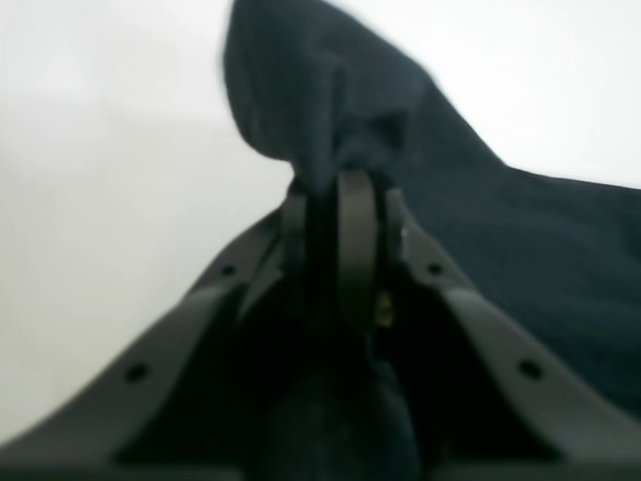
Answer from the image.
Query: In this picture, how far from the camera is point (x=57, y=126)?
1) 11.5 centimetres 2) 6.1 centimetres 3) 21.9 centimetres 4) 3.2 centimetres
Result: 3
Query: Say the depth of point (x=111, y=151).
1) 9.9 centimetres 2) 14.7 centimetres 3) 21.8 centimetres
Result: 3
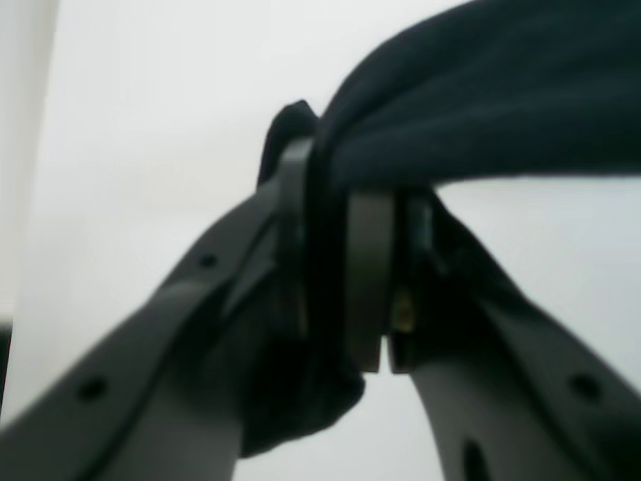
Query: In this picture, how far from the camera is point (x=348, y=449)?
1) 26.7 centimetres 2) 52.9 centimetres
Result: 1
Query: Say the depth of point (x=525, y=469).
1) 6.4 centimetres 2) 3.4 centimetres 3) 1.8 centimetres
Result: 1
